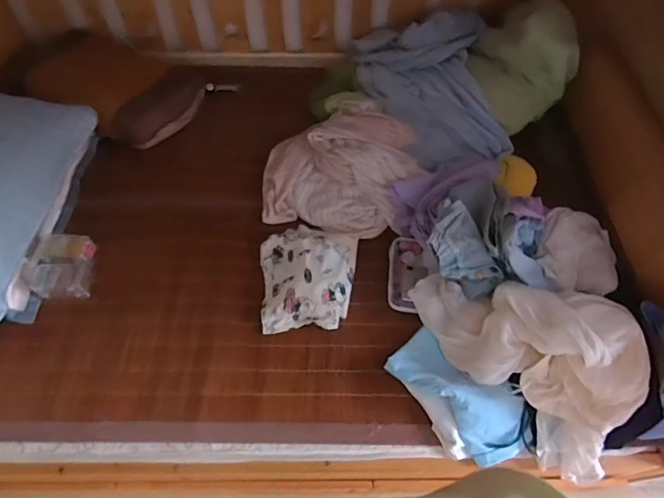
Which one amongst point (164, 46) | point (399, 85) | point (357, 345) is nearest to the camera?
point (357, 345)

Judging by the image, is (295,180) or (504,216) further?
(295,180)

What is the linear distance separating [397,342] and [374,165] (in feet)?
1.84

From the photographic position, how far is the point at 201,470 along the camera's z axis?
0.97m

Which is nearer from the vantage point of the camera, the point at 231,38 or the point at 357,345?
the point at 357,345

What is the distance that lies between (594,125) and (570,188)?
231 millimetres

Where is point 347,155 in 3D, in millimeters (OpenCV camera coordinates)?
(48, -295, 1373)

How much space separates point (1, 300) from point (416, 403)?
1.03m

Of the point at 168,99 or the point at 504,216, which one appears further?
the point at 168,99

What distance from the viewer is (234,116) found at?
157.7 centimetres

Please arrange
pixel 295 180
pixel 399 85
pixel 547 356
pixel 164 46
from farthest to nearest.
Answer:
pixel 164 46, pixel 399 85, pixel 295 180, pixel 547 356

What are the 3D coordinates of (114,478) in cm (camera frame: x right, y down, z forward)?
(-49.4, 52.0, 99.3)

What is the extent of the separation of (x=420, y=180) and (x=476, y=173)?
17.1 centimetres

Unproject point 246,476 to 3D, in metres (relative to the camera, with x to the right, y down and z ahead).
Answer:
(-0.194, 0.515, 0.989)

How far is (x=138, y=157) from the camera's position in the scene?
4.908 feet

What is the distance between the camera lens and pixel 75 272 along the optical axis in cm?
117.0

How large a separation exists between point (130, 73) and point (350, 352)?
149.8 cm

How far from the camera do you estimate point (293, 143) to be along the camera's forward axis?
1.44 meters

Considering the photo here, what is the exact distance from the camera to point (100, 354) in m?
1.09

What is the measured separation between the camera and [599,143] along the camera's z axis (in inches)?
57.24

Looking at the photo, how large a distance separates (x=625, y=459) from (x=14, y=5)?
240.4 cm

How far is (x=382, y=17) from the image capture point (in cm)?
167.3

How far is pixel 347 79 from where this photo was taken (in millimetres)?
1879
